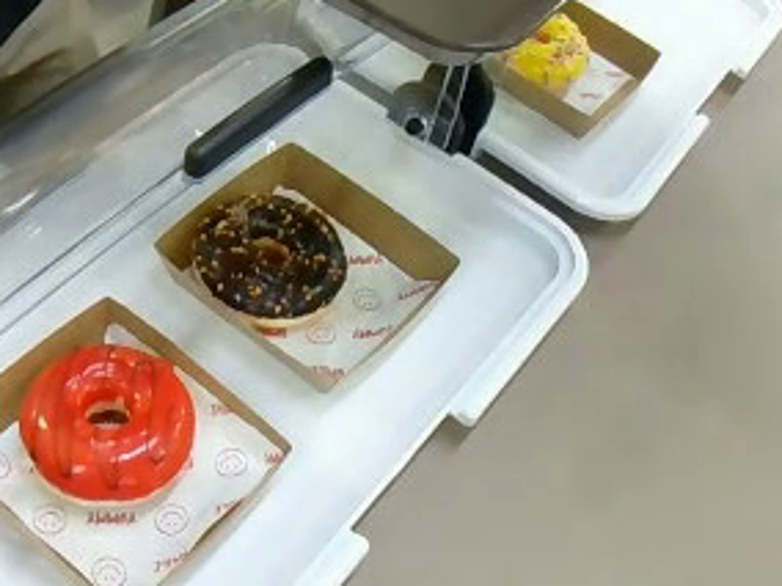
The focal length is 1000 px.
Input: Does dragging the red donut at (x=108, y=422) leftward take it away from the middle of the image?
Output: Yes
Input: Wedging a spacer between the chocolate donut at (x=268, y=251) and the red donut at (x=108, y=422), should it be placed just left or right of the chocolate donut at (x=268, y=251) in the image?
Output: Left
